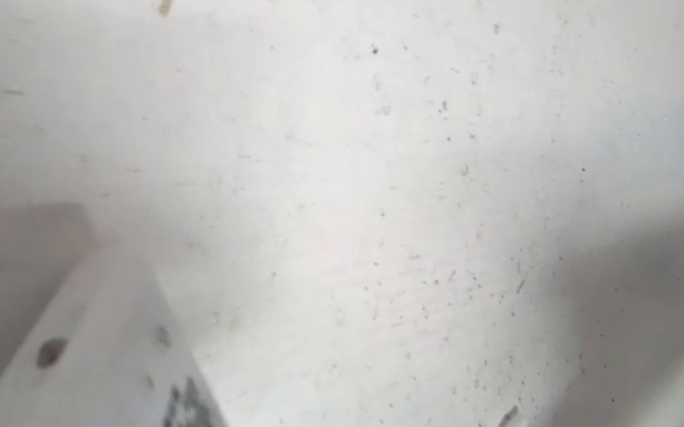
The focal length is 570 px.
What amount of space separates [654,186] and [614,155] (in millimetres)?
77

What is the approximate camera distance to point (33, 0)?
82 mm

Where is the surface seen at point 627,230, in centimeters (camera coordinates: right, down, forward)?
(14.8, 0.7, 35.1)

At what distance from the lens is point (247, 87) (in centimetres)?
12.1

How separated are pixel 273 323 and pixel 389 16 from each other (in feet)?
0.272

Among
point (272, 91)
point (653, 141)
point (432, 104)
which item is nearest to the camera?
point (272, 91)

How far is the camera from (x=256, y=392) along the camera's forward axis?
13.4 cm

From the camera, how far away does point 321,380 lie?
0.152m

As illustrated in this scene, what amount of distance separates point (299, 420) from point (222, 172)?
0.216 feet

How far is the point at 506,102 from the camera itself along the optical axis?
0.723 ft

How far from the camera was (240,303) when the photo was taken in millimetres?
127

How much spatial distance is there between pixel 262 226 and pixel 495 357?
5.38 inches

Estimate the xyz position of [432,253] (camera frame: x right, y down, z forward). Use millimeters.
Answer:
(26, 11, 189)

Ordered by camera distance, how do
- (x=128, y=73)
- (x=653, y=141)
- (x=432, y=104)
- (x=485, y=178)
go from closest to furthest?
1. (x=128, y=73)
2. (x=432, y=104)
3. (x=485, y=178)
4. (x=653, y=141)

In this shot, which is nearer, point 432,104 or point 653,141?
point 432,104

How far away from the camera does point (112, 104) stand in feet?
0.313

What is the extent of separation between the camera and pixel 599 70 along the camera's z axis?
0.292 m

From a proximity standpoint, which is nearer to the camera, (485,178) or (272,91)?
(272,91)

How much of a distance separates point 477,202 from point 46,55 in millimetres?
157

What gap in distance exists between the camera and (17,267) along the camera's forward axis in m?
0.085

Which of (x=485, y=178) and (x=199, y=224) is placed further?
(x=485, y=178)

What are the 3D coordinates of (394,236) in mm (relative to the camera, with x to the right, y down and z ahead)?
(13, 6, 171)
